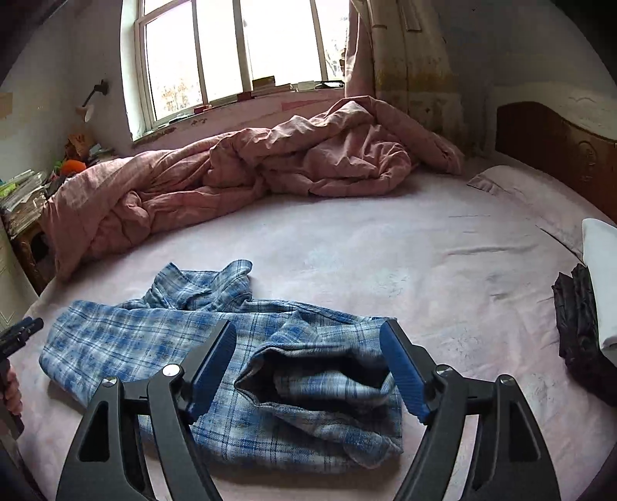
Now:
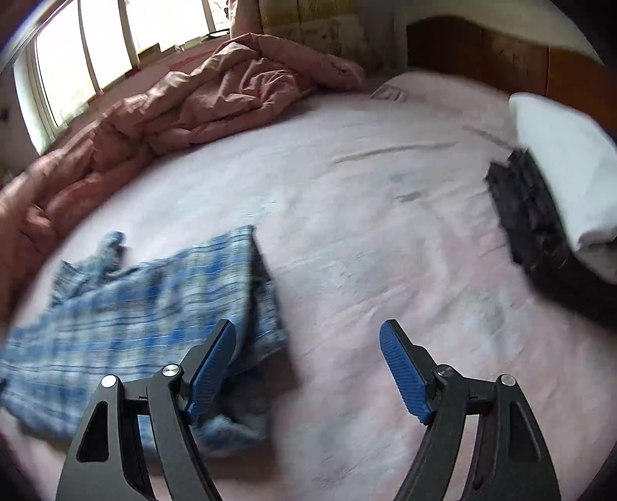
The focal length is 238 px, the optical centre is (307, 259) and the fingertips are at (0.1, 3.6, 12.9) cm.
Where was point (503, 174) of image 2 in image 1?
[566, 284]
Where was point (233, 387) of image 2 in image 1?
[382, 416]
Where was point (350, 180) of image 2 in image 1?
[460, 275]
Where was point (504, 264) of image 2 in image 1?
[554, 356]
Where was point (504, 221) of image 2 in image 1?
[560, 323]
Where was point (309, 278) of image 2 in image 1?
[434, 349]
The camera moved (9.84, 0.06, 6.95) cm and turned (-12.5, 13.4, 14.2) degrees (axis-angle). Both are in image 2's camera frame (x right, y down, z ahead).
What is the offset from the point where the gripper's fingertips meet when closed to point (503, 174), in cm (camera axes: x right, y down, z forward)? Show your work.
Same point in image 1: (566, 284)
Lens distortion: too large to triangulate
Depth by eye ~ 18.7 cm
Right of the camera ~ 22.2 cm
Down from the camera ~ -9.6 cm
Offset = (right, down, depth) - fingertips = (22.2, -9.6, 18.7) - (0.1, 3.6, 12.9) = (22.1, -13.2, 5.8) cm
Between the fingers? no
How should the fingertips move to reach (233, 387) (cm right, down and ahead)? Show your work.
Same point in image 1: (382, 416)
Lens distortion: too large to triangulate
Depth by eye ~ 14.0 cm
Right of the camera ~ -5.1 cm
Down from the camera ~ 8.8 cm
Offset = (right, down, depth) - fingertips = (-5.1, 8.8, 14.0) - (0.1, 3.6, 12.9) = (-5.2, 5.2, 1.1) cm
Between the fingers? no
